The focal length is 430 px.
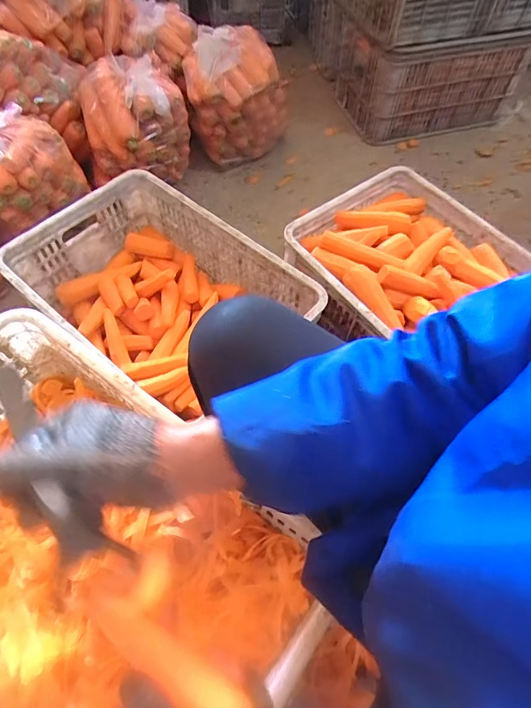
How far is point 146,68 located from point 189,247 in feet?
1.64

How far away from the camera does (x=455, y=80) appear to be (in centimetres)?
139.5

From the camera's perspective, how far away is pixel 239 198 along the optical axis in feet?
4.37

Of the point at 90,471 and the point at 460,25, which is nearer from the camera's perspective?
the point at 90,471

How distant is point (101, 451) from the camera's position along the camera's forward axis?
0.30m

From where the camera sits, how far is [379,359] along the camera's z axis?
33.6cm

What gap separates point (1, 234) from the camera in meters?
1.03

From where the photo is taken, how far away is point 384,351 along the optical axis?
1.109ft

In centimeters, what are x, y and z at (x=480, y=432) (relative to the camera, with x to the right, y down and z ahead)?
(12.6, 4.6, 25.2)

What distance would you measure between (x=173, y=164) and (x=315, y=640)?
4.002 ft

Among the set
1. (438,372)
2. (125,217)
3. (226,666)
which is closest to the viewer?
(438,372)

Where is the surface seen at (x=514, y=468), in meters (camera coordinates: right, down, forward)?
(0.123, 0.057, 0.213)

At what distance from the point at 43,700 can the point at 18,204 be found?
0.96 m

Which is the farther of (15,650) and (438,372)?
(15,650)

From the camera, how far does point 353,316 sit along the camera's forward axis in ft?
2.50

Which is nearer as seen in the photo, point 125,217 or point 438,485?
point 438,485

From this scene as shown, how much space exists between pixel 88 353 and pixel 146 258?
42.6 cm

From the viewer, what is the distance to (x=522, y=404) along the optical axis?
0.720 feet

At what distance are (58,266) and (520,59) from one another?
1.55m

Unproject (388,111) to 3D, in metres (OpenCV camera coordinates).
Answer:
(0.398, -0.782, 1.391)

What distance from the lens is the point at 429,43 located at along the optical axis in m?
1.26

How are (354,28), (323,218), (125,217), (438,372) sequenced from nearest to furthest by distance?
1. (438,372)
2. (323,218)
3. (125,217)
4. (354,28)

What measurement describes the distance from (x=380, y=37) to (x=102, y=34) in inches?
34.17
